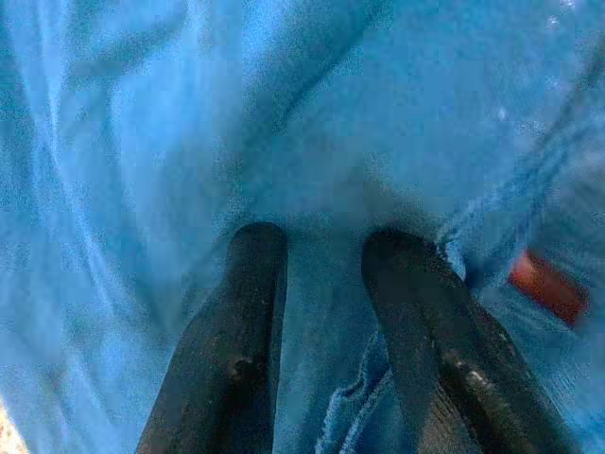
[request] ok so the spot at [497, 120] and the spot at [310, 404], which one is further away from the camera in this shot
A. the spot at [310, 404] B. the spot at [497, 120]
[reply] A.
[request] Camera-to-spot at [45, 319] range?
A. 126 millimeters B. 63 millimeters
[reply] A.
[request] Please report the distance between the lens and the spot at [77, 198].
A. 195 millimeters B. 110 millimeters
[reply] B.
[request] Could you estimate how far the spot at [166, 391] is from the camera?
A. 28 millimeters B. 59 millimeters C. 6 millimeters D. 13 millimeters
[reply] B.
